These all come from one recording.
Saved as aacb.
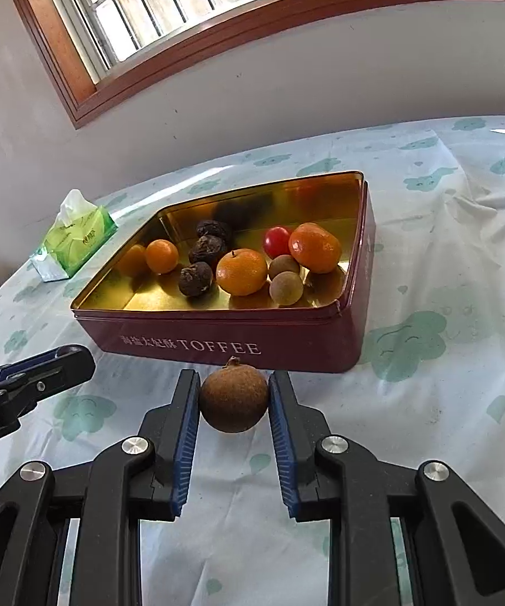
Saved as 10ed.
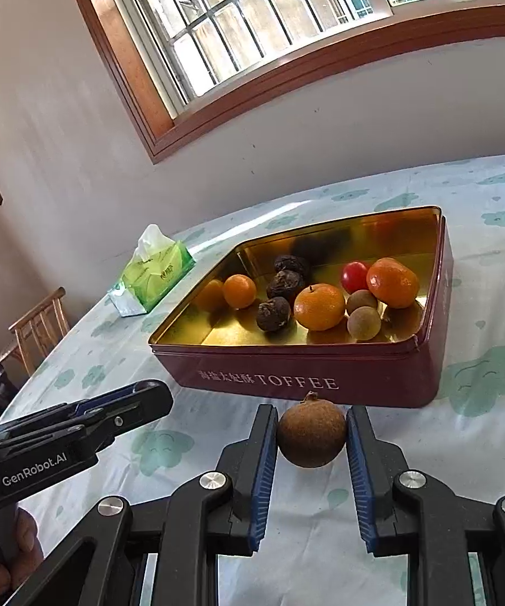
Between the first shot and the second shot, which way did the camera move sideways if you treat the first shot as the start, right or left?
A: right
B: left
B: left
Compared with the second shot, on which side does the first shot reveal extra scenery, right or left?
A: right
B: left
A: right
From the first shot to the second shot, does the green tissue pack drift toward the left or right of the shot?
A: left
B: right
B: right
